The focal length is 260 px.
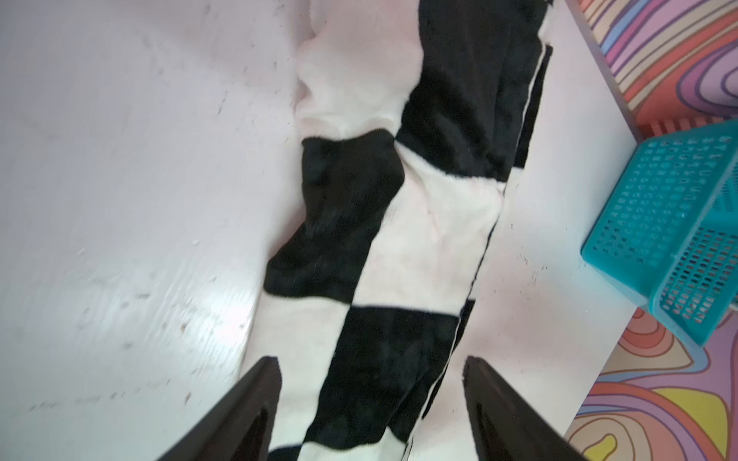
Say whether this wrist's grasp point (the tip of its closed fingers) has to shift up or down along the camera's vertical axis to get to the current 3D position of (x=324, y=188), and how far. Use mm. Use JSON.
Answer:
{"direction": "up", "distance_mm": 79}

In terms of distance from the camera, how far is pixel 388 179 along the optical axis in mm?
206

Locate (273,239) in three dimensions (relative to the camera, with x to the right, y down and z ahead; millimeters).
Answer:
(-76, 9, 206)

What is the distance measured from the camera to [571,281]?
1.371 ft

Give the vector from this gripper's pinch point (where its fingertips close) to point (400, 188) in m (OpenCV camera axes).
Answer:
(0.027, -0.081, 0.123)

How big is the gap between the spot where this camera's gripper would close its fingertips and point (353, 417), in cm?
24.1

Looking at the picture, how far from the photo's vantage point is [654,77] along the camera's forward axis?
332 mm

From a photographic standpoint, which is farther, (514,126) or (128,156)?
(514,126)

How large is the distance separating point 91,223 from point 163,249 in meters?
0.039

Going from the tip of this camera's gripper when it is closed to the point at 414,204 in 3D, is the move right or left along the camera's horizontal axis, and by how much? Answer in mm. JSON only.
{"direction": "right", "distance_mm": 44}

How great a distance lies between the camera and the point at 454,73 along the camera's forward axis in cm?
20.1

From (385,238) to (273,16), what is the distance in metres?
0.177

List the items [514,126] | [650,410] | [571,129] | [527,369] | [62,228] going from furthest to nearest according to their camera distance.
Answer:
[650,410], [527,369], [571,129], [514,126], [62,228]

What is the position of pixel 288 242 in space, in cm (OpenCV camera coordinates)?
(-6.5, 1.2, 21.1)

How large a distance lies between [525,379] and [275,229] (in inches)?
18.90

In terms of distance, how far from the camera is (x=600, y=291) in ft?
1.541

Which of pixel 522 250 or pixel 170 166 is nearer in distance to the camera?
pixel 170 166

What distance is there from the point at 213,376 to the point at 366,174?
0.664 feet

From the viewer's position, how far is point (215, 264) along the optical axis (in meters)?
0.194

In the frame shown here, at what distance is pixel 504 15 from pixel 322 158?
20.6 cm

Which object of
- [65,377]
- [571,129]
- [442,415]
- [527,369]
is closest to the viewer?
[65,377]

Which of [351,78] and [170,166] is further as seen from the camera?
[351,78]

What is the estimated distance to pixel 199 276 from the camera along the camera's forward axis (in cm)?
19.2

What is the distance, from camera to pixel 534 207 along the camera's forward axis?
331 mm

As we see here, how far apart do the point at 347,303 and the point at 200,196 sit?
147 millimetres

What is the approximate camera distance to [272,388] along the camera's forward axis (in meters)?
0.093

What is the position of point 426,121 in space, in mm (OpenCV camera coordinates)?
(48, -82, 214)
